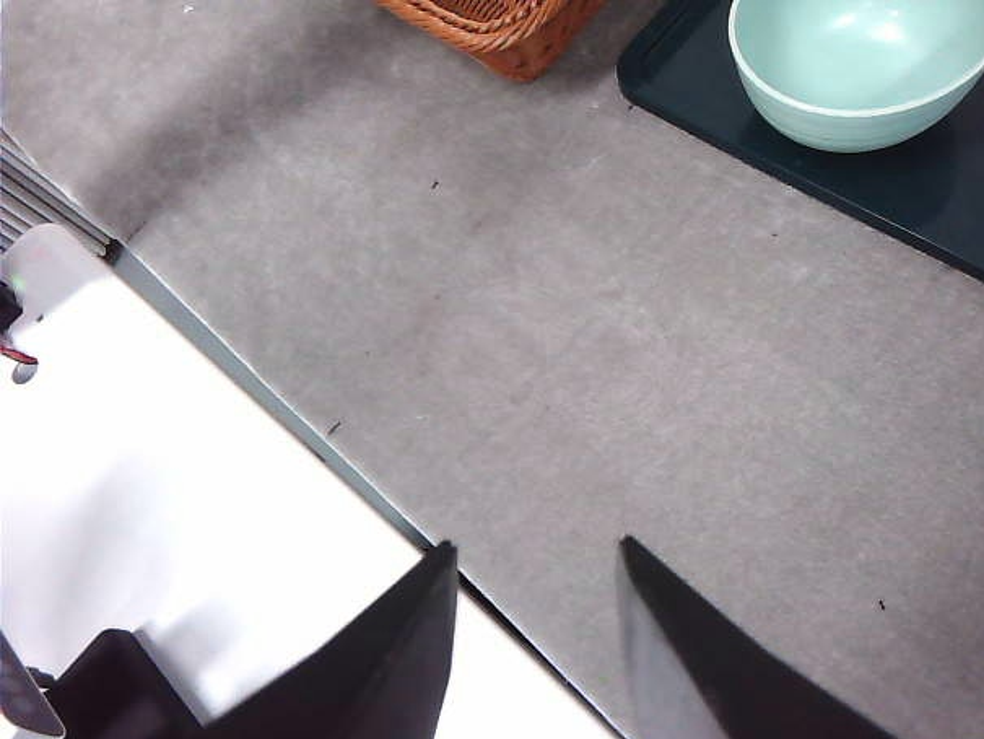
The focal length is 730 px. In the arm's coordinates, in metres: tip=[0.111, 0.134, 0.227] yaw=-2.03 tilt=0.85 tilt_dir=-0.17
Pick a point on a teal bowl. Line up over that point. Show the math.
Teal bowl: pixel (843, 74)
Where the gripper would land: (683, 667)
Gap right in the image ≈ 0.105 m
Gap up in the image ≈ 0.291 m
Image right, in the arm's axes = (cos(yaw), sin(yaw)) = (cos(-2.03), sin(-2.03)) = (-0.443, -0.896)
Image up, in the arm's axes = (-sin(yaw), cos(yaw)) = (0.896, -0.443)
Move = gap right * image right + gap up * image up = 0.105 * (-0.443, -0.896) + 0.291 * (0.896, -0.443) = (0.214, -0.223) m
Target = tip + move = (0.111, 0.134) + (0.214, -0.223) = (0.325, -0.089) m
Length of the move = sqrt(0.214^2 + (-0.223)^2) = 0.309 m
Lined up already (within 0.02 m)? 0.309 >= 0.02, so no
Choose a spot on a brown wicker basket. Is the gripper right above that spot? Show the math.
Brown wicker basket: pixel (514, 36)
Where the gripper would land: (683, 667)
Gap right in the image ≈ -0.056 m
Gap up in the image ≈ 0.303 m
Image right, in the arm's axes = (cos(yaw), sin(yaw)) = (cos(-2.03), sin(-2.03)) = (-0.443, -0.896)
Image up, in the arm's axes = (-sin(yaw), cos(yaw)) = (0.896, -0.443)
Move = gap right * image right + gap up * image up = -0.056 * (-0.443, -0.896) + 0.303 * (0.896, -0.443) = (0.296, -0.084) m
Target = tip + move = (0.111, 0.134) + (0.296, -0.084) = (0.407, 0.050) m
Length of the move = sqrt(0.296^2 + (-0.084)^2) = 0.308 m
Lined up (within 0.02 m)? 0.308 >= 0.02, so no
